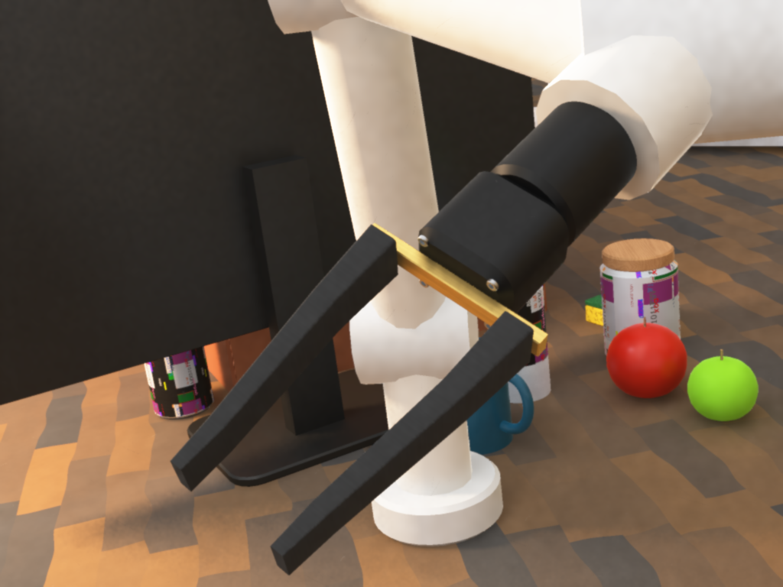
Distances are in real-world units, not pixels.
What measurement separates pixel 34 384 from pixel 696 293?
31.60 inches

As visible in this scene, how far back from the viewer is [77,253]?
2.998ft

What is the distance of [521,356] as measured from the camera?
39.5 cm

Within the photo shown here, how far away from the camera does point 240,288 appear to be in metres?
0.997

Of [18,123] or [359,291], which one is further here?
[18,123]

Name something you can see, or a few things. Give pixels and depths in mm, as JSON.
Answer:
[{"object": "monitor", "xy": [197, 198], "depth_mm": 956}]

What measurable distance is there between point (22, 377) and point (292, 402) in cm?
25.3

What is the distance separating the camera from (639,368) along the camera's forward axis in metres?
1.004

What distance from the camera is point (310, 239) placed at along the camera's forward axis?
99.2 centimetres

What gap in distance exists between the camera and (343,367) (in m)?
1.205

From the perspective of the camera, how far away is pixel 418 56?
1.035 m

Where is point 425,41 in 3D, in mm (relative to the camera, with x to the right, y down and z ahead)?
(34, -251, 1035)

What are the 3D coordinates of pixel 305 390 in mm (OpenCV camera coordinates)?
(-85, 95, 1026)

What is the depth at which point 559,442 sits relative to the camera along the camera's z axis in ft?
3.196

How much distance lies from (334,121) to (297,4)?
0.094m

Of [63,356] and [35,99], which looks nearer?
[35,99]

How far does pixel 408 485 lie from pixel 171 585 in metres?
0.204

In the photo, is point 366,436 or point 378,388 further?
point 378,388
